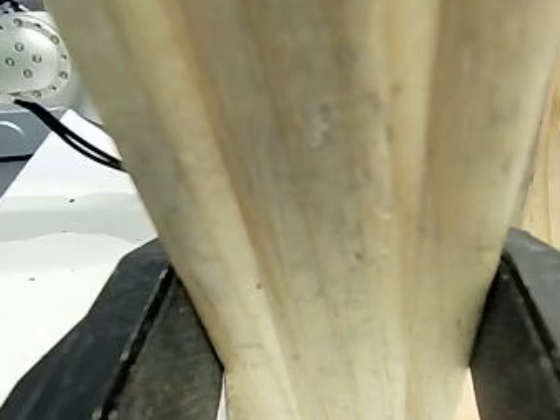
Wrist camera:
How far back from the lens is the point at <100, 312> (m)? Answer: The point at <100, 312> sits about 0.069 metres away.
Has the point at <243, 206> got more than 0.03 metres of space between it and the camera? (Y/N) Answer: Y
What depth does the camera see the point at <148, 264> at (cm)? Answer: Somewhere near 7.5 centimetres.
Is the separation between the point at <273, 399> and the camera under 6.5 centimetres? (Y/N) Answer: N
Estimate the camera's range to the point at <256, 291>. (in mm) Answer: The depth is 67 millimetres.
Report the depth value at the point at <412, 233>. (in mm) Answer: Depth: 60 millimetres.
